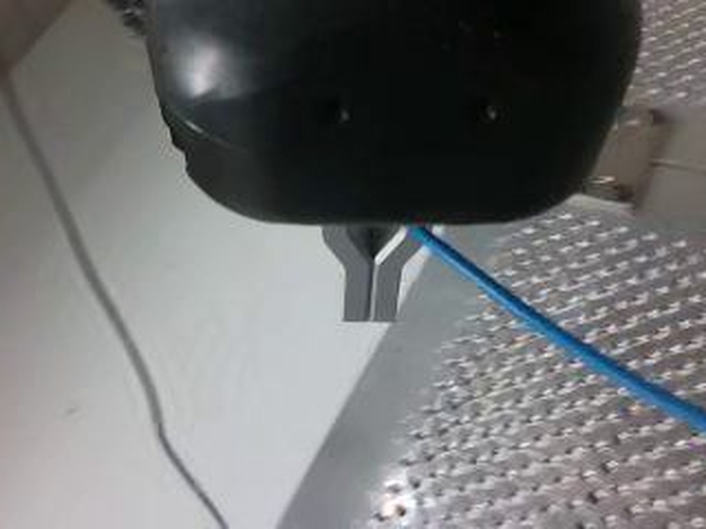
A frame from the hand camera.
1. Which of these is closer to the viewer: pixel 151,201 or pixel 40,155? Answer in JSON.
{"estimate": "pixel 151,201"}
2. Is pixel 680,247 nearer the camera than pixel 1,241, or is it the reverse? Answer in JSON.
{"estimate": "pixel 680,247"}
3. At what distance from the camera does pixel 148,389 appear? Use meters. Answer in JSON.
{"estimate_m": 1.34}
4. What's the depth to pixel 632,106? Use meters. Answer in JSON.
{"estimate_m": 0.56}
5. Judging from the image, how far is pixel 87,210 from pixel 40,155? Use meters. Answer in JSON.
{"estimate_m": 0.36}
